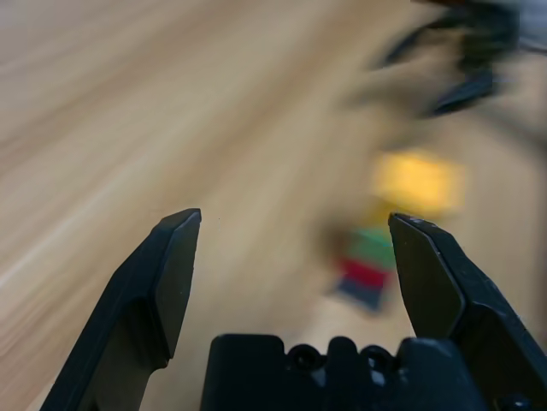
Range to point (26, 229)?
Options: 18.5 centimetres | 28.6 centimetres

28.6 centimetres

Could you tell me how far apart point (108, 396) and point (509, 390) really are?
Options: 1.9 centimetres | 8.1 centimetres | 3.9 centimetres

8.1 centimetres

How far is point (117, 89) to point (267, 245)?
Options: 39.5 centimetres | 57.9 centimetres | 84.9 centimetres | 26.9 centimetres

26.9 centimetres

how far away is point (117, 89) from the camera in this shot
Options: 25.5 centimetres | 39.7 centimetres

39.7 centimetres

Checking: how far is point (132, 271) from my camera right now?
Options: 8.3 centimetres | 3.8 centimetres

8.3 centimetres

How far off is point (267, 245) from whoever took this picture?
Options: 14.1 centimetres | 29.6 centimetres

29.6 centimetres

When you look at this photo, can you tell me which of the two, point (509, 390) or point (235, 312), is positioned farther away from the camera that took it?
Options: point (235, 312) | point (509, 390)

point (235, 312)

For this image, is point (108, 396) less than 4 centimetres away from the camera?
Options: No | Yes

No

